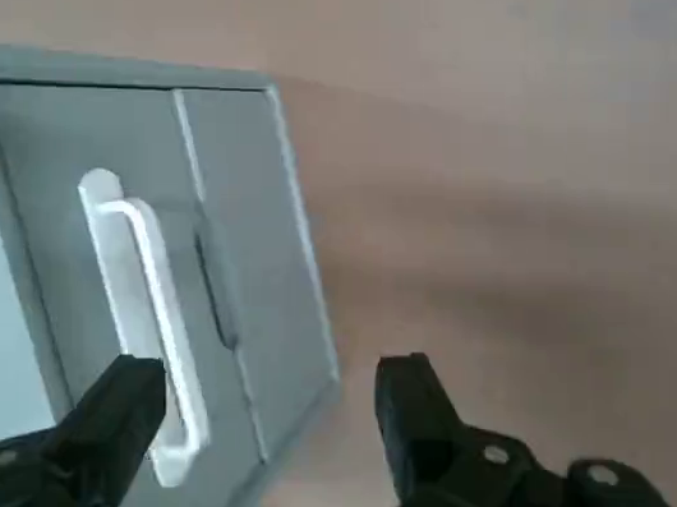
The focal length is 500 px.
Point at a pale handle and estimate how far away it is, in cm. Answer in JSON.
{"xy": [143, 300], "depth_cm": 30.8}
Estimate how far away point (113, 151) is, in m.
0.32
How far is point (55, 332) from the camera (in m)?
0.27
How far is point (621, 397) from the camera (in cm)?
43.8
